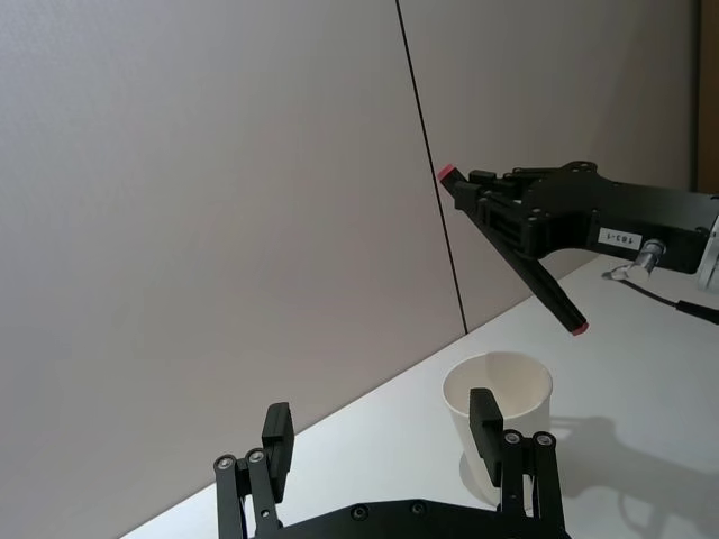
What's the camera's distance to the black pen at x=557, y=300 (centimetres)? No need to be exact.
30

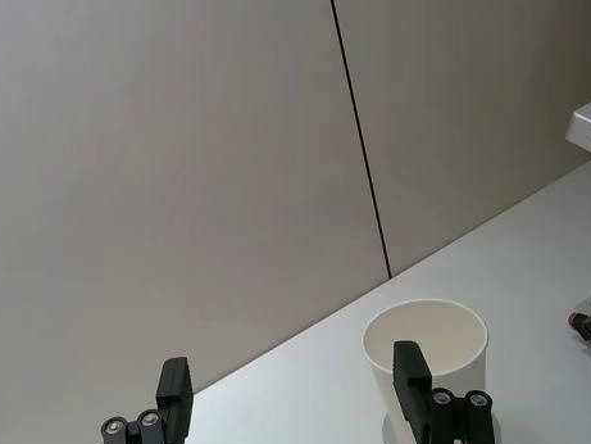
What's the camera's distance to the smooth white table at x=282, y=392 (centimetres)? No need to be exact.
51

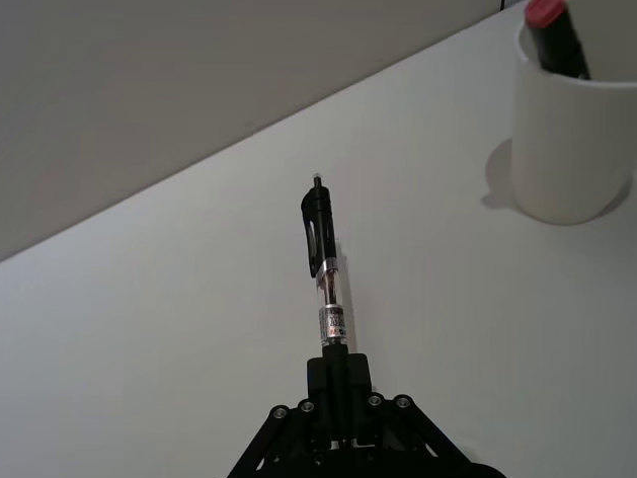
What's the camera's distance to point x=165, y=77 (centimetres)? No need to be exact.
33

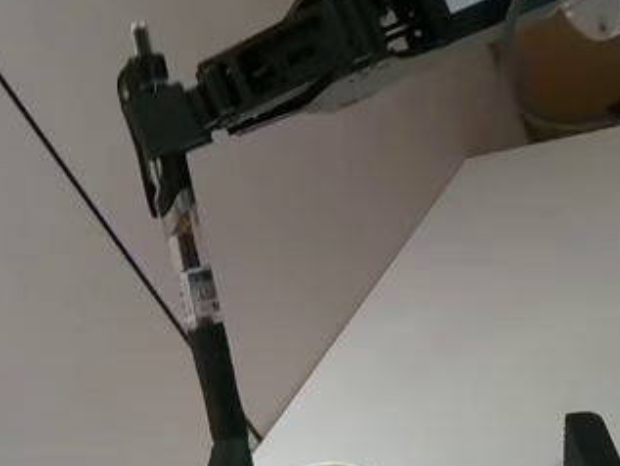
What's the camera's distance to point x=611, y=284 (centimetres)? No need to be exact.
56

